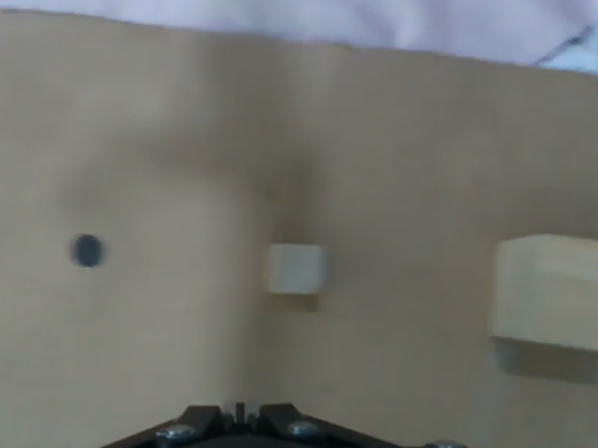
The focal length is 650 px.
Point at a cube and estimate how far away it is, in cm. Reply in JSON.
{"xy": [294, 268], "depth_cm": 39.4}
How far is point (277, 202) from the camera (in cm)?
42.9
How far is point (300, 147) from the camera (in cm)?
43.3
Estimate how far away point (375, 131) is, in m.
0.43
